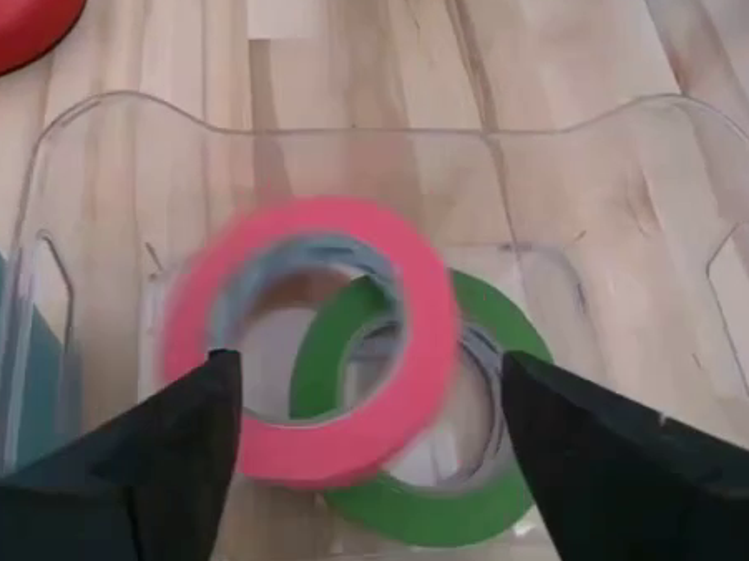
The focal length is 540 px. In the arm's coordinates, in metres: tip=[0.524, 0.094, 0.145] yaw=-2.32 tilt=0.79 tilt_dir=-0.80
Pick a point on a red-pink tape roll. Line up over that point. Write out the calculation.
Red-pink tape roll: at (321, 453)
Going straight down, the gripper lands at: (346, 445)
Offset right in the picture ≈ -0.009 m
Offset up in the picture ≈ -0.003 m
Picture right, in the arm's axes = (cos(yaw), sin(yaw)) = (cos(-2.32), sin(-2.32)) = (-0.681, -0.732)
Picture up, in the arm's axes = (-sin(yaw), cos(yaw)) = (0.732, -0.681)
Move = offset right × picture right + offset up × picture up = -0.009 × (-0.681, -0.732) + (-0.003) × (0.732, -0.681) = (0.004, 0.009) m
New position = tip + move = (0.524, 0.094) + (0.004, 0.009) = (0.528, 0.103) m
Length of the move = √(0.004² + 0.009²) = 0.010 m
Lined up to begin with (within 0.02 m)? 0.010 < 0.02, so yes
